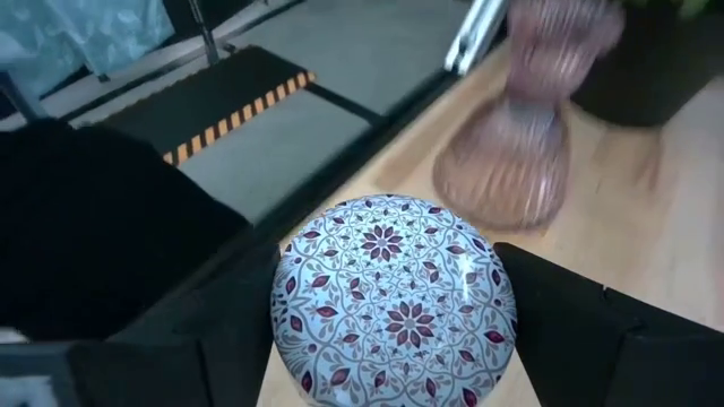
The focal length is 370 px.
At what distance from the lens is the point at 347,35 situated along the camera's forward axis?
202.2 cm

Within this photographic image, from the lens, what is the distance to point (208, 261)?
0.172 metres

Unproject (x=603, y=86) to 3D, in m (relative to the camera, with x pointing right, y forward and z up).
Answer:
(0.143, 0.216, 0.069)

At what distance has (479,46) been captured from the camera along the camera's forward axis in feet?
0.884

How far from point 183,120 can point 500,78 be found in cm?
157.6

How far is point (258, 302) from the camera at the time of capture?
0.280 ft

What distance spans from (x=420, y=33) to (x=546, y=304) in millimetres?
2189

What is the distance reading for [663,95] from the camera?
202mm

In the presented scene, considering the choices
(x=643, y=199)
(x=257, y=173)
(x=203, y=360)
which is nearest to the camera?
(x=203, y=360)

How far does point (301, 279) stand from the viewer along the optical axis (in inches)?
3.49

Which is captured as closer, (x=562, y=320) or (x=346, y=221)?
(x=562, y=320)

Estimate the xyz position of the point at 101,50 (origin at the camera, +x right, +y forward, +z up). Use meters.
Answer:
(-1.193, 1.683, 0.702)

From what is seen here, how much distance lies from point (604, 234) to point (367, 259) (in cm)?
14.6

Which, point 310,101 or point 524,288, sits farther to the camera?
point 310,101

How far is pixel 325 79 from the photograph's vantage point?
5.738 ft

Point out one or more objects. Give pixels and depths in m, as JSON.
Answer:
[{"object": "pink holder", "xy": [523, 148], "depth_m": 0.162}, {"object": "patterned round holder", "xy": [395, 293], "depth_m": 0.086}]

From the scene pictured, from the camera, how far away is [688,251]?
0.171 m

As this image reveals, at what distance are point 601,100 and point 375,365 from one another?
0.224 metres
